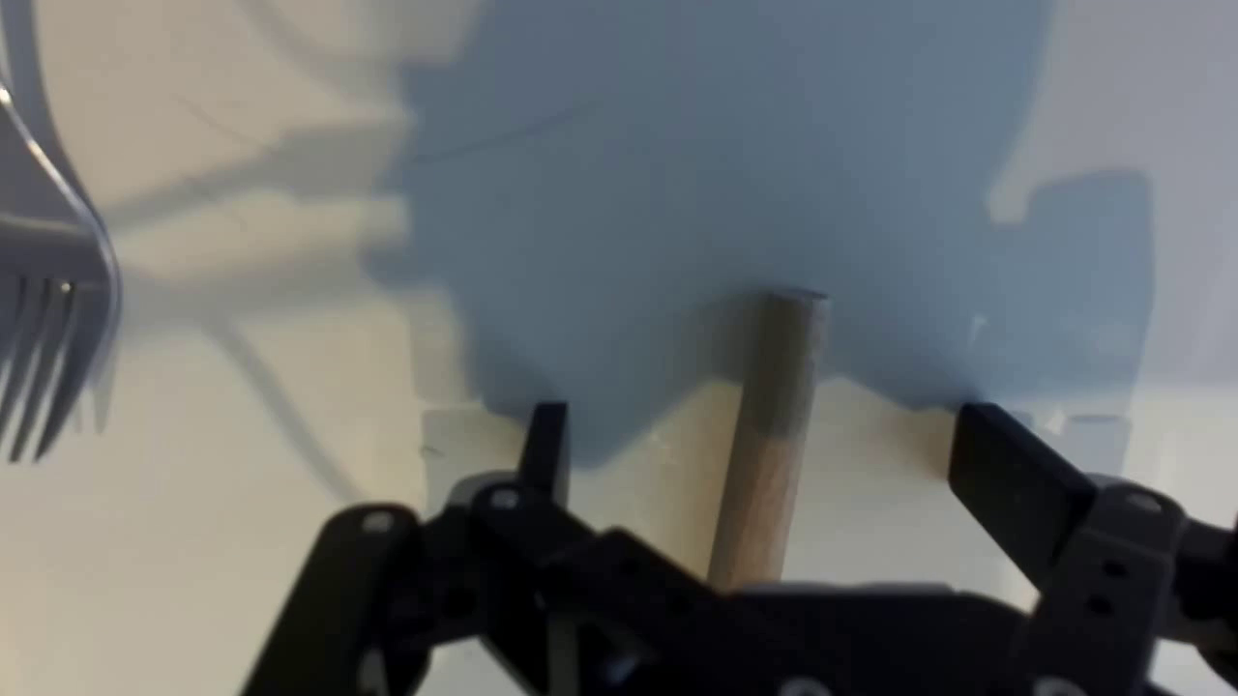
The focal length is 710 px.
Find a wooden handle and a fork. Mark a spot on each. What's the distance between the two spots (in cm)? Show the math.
Wooden handle: at (776, 402), depth ≈ 14.8 cm
Fork: at (58, 259), depth ≈ 14.6 cm
Gap in the image plane ≈ 15.1 cm
Depth gap = 14.8 - 14.6 = 0.2 cm
Total distance = √(gap in the image plane² + depth gap²) = √(15.1² + 0.2²) = 15.1 cm
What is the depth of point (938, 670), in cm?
8.3
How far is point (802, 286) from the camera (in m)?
0.15
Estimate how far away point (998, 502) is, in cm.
13.9
